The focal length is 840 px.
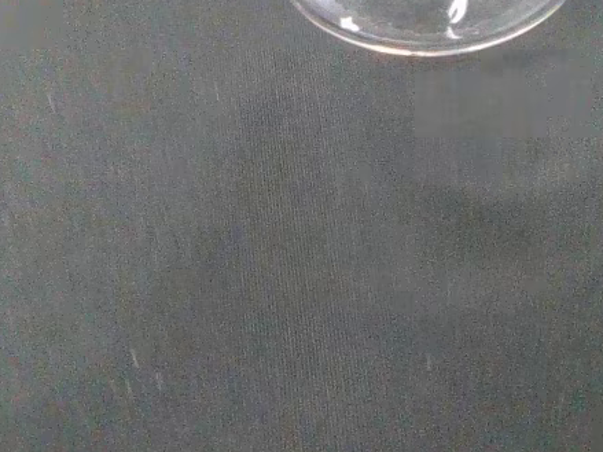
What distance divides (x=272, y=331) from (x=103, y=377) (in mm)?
32

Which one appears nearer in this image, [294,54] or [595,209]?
[595,209]

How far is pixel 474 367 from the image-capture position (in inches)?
6.03

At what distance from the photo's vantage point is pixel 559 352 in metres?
0.153

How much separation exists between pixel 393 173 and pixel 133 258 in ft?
0.182

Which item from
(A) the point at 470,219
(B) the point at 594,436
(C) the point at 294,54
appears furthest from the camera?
(C) the point at 294,54

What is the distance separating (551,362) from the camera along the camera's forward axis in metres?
0.152

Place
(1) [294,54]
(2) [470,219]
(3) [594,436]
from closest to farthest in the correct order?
(3) [594,436], (2) [470,219], (1) [294,54]

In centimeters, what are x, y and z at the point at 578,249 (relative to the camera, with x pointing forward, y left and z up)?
(16.2, -5.4, -0.5)

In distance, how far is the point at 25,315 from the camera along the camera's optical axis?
166 mm

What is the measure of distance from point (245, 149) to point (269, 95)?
0.58 inches

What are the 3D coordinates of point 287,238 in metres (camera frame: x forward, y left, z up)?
(0.168, 0.003, -0.002)

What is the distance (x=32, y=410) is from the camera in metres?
0.157

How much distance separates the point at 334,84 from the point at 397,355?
0.064 meters

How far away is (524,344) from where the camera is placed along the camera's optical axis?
154mm

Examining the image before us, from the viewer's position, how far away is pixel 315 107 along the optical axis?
0.598 ft

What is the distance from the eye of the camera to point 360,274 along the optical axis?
6.44 inches

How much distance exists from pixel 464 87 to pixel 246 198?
5.4 centimetres

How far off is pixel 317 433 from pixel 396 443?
1.4 cm

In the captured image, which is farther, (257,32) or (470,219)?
(257,32)

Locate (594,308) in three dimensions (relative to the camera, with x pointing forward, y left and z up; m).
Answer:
(0.156, -0.055, -0.015)

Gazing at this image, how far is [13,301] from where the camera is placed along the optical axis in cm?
16.7
